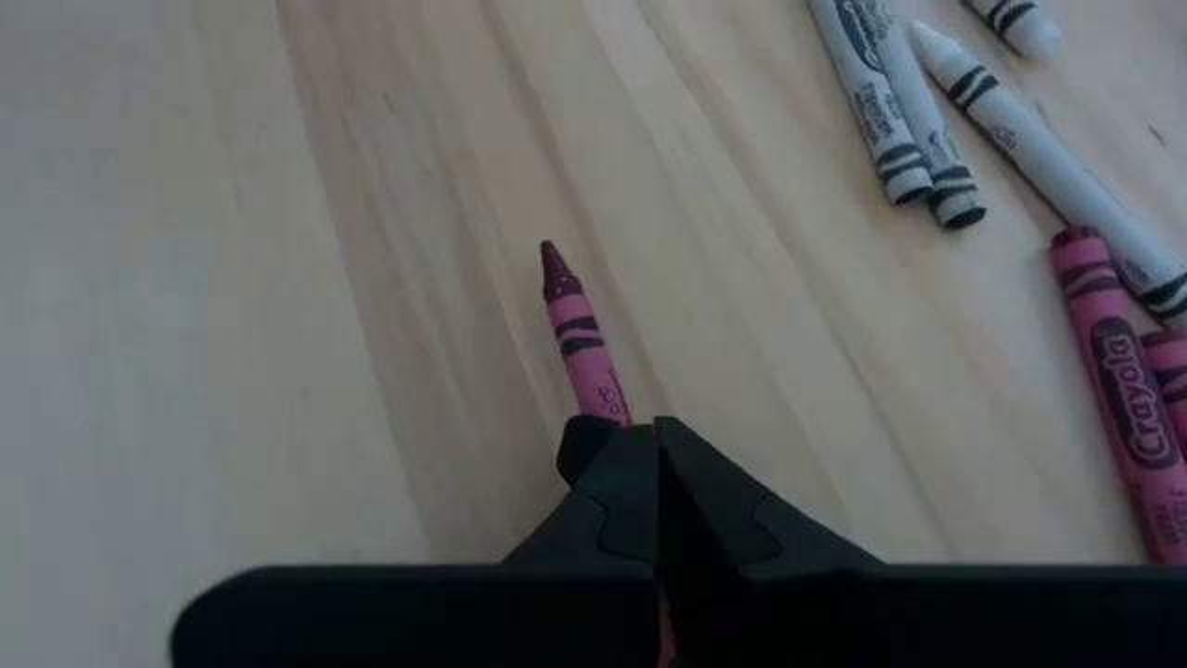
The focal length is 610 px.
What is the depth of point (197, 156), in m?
0.123
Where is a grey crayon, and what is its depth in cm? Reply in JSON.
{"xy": [900, 164], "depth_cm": 11.8}
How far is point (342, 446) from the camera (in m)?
0.105
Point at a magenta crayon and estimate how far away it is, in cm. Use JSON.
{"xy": [570, 312], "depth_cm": 10.8}
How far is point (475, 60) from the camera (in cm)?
13.1
